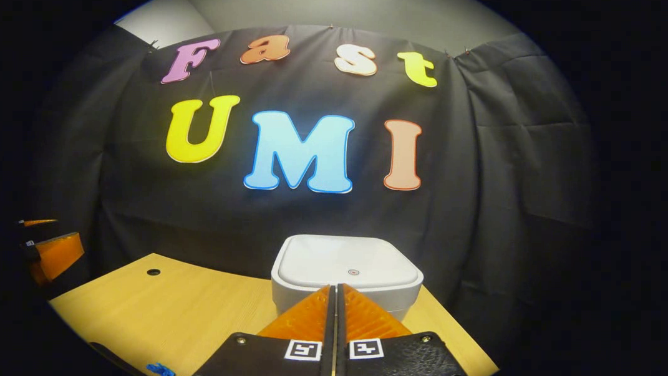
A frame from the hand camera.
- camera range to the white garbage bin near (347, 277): 216 mm
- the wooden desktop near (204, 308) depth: 353 mm
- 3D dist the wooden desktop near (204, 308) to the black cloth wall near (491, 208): 1064 mm
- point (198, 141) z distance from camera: 593 mm
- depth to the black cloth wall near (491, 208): 620 mm
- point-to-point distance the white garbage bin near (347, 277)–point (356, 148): 541 mm
